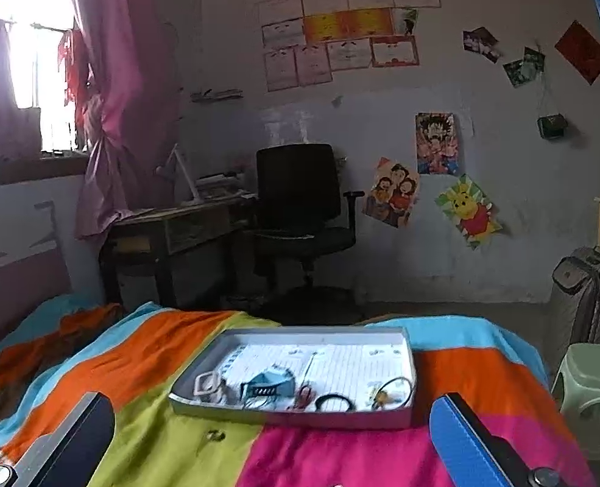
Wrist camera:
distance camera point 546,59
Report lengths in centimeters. Approx. 175.8 cm.
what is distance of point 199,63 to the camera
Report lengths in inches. Approx. 91.6 in.
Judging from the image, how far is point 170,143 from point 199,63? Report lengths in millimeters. Approx. 886 mm.
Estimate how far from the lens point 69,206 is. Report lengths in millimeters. Approx. 1295 mm.
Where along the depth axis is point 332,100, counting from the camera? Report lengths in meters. Approx. 2.218 m.
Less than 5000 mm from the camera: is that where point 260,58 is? Yes.
